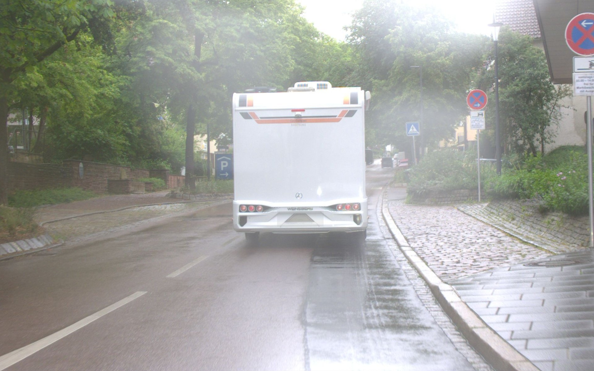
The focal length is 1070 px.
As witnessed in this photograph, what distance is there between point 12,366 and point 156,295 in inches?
153

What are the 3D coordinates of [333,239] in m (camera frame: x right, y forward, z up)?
(0.59, 17.18, -0.86)

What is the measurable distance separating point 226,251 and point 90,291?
524 cm

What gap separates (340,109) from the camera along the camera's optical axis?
56.5 ft

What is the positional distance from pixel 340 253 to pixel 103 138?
32.1m

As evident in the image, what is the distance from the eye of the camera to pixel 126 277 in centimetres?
1323

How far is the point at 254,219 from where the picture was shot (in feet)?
56.7

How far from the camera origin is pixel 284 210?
56.6ft

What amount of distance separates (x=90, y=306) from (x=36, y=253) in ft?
22.3

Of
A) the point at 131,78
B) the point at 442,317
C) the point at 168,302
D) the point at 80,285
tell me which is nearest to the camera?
the point at 442,317

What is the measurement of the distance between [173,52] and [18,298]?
26892 millimetres

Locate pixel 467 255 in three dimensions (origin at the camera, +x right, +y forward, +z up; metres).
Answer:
(2.41, 15.08, -0.99)

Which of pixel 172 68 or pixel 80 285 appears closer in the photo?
pixel 80 285

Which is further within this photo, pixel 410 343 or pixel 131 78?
pixel 131 78

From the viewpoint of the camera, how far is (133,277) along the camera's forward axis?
520 inches

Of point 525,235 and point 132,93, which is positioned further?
point 132,93

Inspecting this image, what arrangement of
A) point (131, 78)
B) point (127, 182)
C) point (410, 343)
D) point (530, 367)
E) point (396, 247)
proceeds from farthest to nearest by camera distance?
point (127, 182) → point (131, 78) → point (396, 247) → point (410, 343) → point (530, 367)

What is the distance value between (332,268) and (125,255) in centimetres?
333

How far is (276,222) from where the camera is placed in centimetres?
1726

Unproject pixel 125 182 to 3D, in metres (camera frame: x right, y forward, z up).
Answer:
(-7.54, 46.68, 0.14)

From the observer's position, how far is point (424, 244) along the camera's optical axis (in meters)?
17.5

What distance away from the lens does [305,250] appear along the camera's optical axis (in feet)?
54.9

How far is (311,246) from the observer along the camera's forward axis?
17265mm
